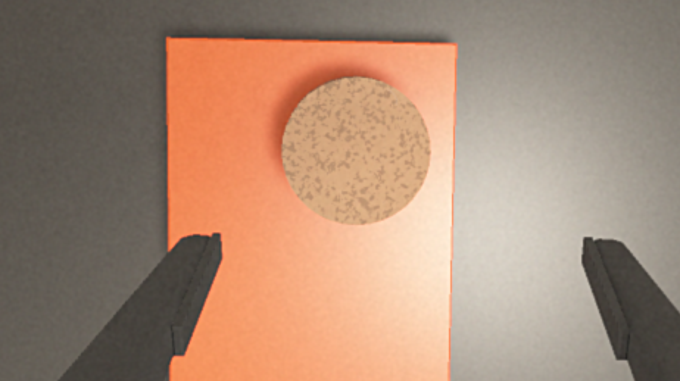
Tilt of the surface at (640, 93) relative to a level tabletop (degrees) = 0
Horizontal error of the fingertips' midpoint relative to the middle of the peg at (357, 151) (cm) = 0.3
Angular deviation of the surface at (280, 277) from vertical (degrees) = 90
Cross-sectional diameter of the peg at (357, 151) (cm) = 4.0
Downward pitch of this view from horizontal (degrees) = 81
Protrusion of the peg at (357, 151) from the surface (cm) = 1.3
